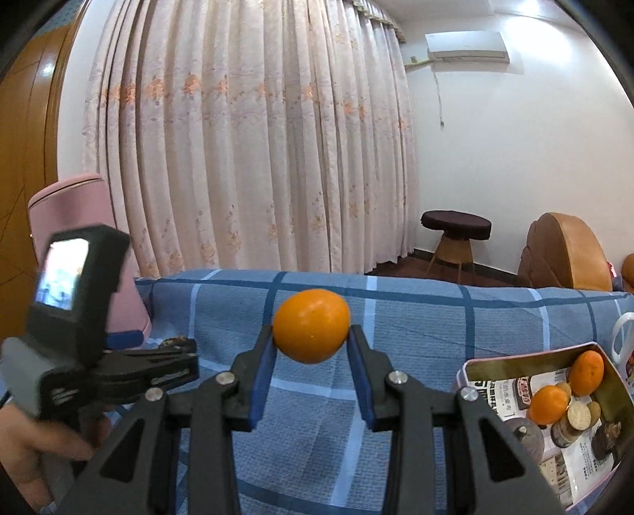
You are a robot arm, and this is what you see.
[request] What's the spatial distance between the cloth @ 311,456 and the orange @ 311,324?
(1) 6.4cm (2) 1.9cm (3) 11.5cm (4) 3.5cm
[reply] 3
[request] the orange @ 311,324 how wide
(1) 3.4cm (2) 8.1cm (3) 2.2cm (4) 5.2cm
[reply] 1
